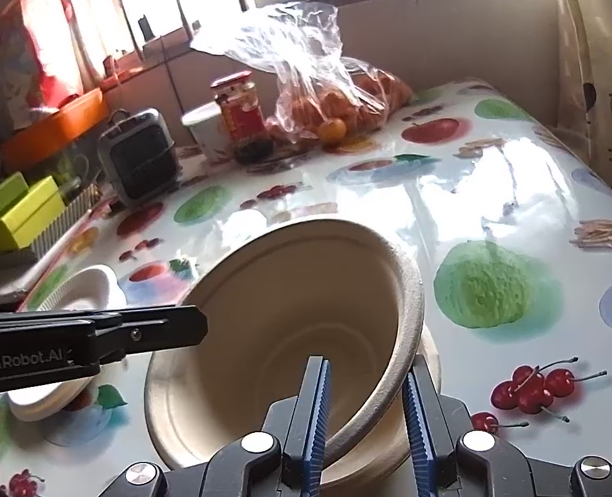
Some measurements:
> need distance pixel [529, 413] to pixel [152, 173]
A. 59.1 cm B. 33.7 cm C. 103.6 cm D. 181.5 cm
A.
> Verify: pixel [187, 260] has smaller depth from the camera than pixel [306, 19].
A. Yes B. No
A.
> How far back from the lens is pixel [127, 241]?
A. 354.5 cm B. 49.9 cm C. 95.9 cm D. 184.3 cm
B.
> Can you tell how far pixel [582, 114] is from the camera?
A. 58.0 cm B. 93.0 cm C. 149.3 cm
A.
